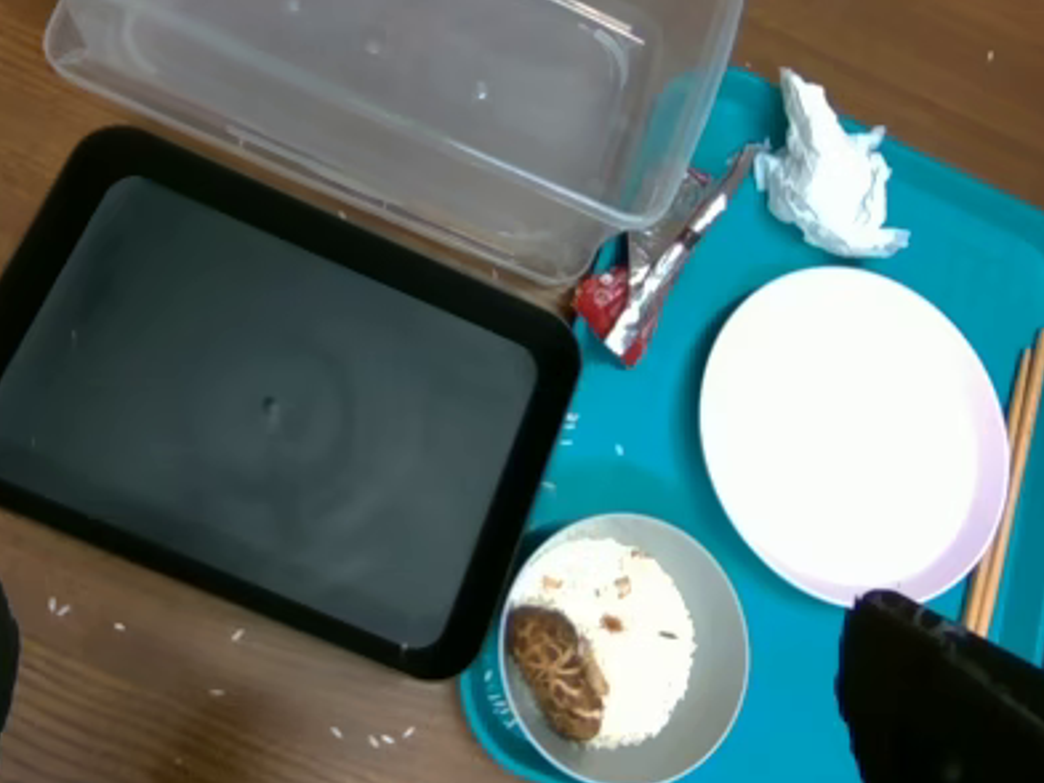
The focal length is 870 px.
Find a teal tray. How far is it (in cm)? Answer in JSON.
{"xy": [994, 262], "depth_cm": 53.7}
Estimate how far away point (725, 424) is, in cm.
47.4
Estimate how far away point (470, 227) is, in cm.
45.9
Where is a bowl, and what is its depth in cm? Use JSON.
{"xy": [715, 707], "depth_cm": 41.3}
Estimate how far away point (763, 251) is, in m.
0.51
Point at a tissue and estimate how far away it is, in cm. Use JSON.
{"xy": [821, 179], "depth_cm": 48.6}
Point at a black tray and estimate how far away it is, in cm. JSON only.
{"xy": [243, 392], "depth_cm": 43.1}
